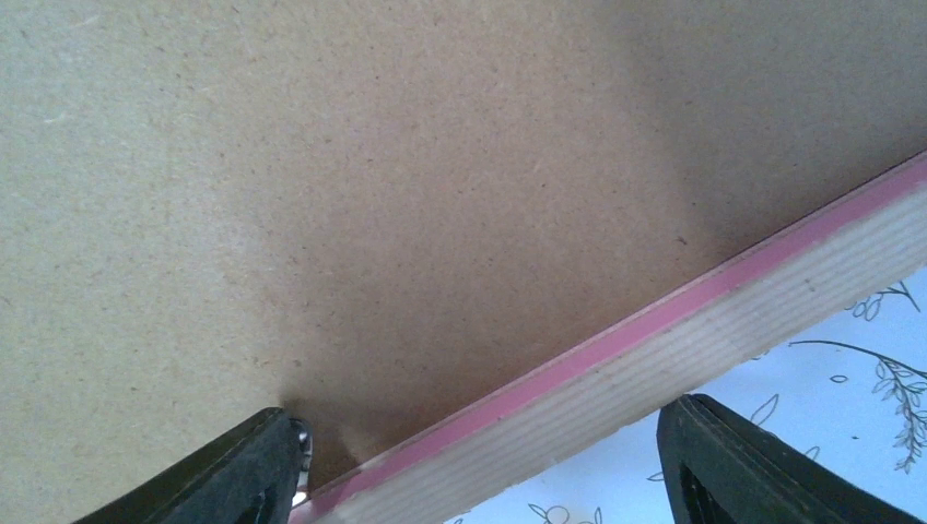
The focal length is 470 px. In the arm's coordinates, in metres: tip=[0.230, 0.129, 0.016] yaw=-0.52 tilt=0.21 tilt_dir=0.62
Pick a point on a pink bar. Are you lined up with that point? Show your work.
Pink bar: pixel (896, 185)
Where the gripper would land: (475, 432)
Offset right in the image ≈ 0.083 m
Offset up in the image ≈ 0.049 m
Image right, in the arm's axes = (cos(yaw), sin(yaw)) = (cos(-0.52), sin(-0.52)) = (0.868, -0.497)
Image up, in the arm's axes = (-sin(yaw), cos(yaw)) = (0.497, 0.868)
Move = offset right * image right + offset up * image up = 0.083 * (0.868, -0.497) + 0.049 * (0.497, 0.868) = (0.096, 0.001) m
Target = tip + move = (0.230, 0.129) + (0.096, 0.001) = (0.326, 0.130) m
Length of the move = sqrt(0.096^2 + 0.001^2) = 0.096 m
Lined up (within 0.02 m)? 0.096 >= 0.02, so no
